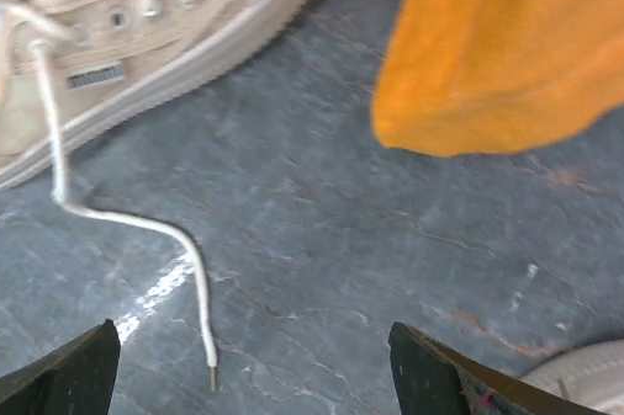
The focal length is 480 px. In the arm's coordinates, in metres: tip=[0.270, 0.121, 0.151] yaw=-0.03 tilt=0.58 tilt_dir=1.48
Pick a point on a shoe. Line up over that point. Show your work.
Shoe: at (604, 377)
Going straight down, the gripper lands at: (245, 237)
Error right in the image ≈ 0.213 m
Error up in the image ≈ -0.082 m
Image right, in the arm's axes = (cos(yaw), sin(yaw)) = (cos(-0.03), sin(-0.03)) = (1.000, -0.030)
Image up, in the arm's axes = (-sin(yaw), cos(yaw)) = (0.030, 1.000)
Move = error right * image right + error up * image up = 0.213 * (1.000, -0.030) + (-0.082) * (0.030, 1.000) = (0.211, -0.088) m
Goal = tip + move = (0.270, 0.121) + (0.211, -0.088) = (0.481, 0.033) m
Length of the move = sqrt(0.211^2 + (-0.088)^2) = 0.229 m
Already lined up (within 0.02 m)? 0.229 >= 0.02, so no
